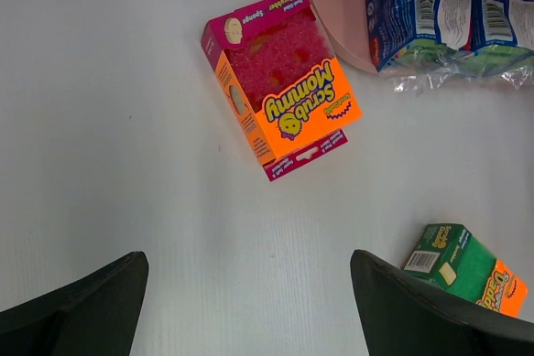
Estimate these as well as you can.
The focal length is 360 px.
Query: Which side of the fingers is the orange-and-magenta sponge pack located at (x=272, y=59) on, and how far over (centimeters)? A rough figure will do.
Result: 2 cm to the right
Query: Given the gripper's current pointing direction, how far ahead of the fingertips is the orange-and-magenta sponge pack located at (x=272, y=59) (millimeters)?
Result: 234 mm
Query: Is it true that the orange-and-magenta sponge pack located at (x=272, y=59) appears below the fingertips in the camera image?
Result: no
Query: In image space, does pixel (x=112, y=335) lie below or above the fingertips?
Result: below
